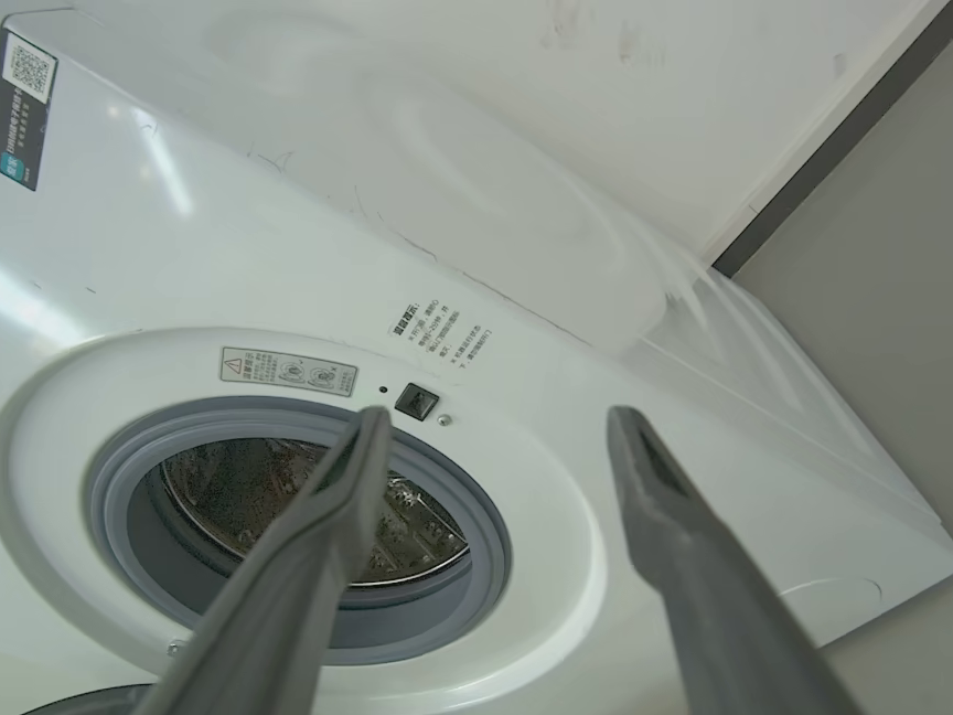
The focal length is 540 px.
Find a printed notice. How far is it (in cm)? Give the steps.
Location: (250, 365)
Opposite edges: (221, 362), (354, 379)
Span in the image = sqrt((354 - 221)**2 + (379 - 362)**2) = 134 px
True span ~ 8.1 cm
Depth = focal length * true span / span in the image = 540 * 8.1 / 134 = 32.6 cm
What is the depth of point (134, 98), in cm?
22.7
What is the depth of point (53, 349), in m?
0.304
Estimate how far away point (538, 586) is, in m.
0.468
